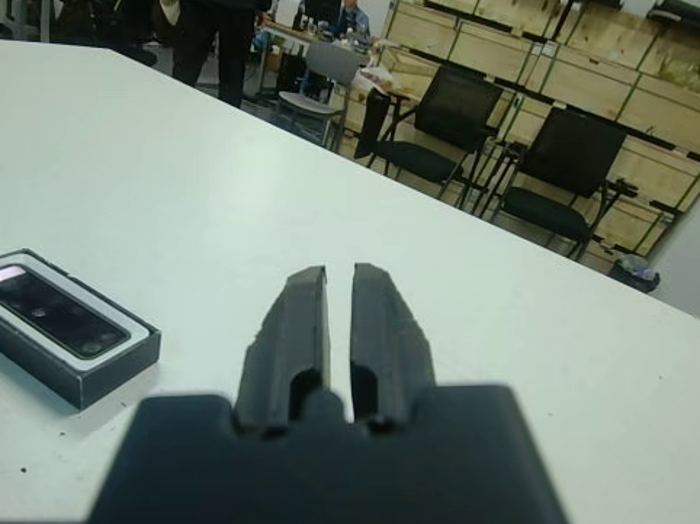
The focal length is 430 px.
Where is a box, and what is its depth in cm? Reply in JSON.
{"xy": [16, 349], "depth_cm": 21.0}
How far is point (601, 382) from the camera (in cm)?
36.5
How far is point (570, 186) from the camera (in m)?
2.290
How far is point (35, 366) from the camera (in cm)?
20.8
